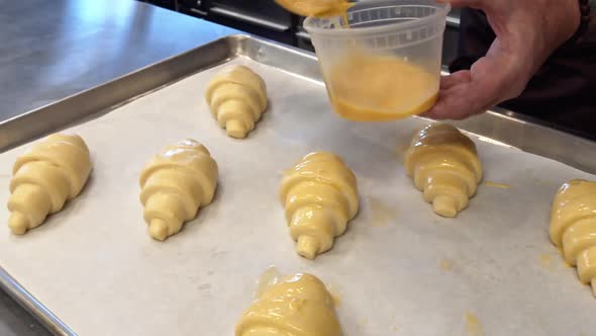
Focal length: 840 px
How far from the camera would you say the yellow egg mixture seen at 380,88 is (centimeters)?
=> 75.7
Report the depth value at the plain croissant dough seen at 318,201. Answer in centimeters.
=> 76.2
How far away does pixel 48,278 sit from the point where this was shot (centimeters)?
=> 74.0
